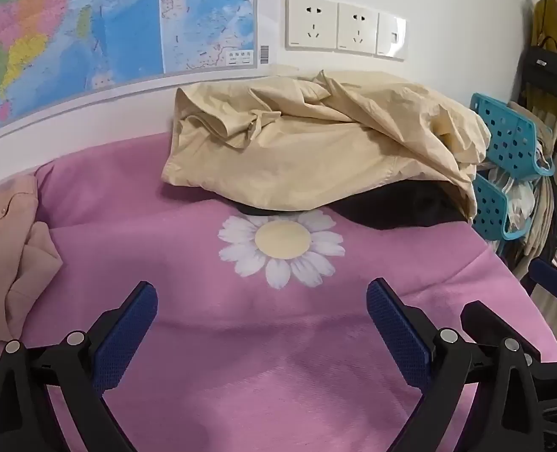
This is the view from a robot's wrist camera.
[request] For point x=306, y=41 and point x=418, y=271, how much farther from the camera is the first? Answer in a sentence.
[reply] Depth-wise, point x=306, y=41 exceeds point x=418, y=271 by 1.8 inches.
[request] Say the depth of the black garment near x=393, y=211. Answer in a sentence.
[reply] From the lens, the black garment near x=393, y=211 is about 12.1 inches away.
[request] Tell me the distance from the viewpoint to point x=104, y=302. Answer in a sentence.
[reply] From the lens, point x=104, y=302 is about 9.2 inches away.
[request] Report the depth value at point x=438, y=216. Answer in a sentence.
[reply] As far as I can tell, point x=438, y=216 is 12.4 inches from the camera.
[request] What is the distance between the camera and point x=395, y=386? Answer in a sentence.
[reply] Point x=395, y=386 appears at a camera distance of 7.1 inches.
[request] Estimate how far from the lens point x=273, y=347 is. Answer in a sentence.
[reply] From the lens, point x=273, y=347 is about 8.4 inches away.
